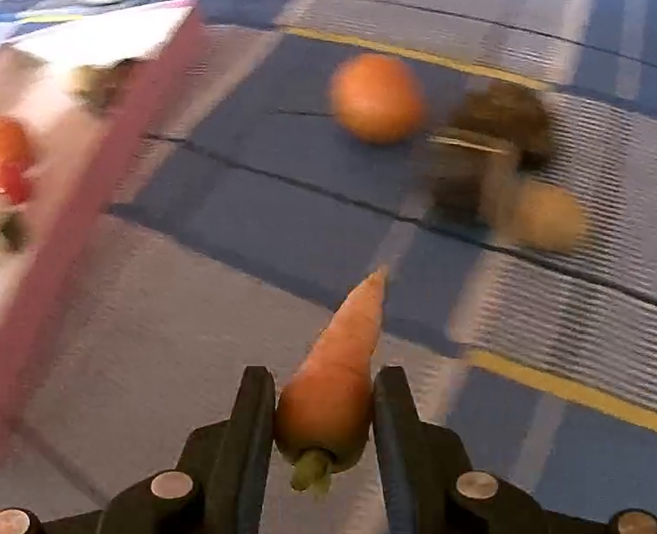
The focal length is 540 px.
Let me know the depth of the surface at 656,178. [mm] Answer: It's about 211 mm away.
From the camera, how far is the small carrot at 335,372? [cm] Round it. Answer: The depth is 12 cm.
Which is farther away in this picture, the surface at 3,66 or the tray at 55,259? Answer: The more distant is the surface at 3,66.
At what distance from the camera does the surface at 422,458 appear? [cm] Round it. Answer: Maybe 9 cm.
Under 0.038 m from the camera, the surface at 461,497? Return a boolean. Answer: false
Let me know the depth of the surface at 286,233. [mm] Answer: 226 mm.
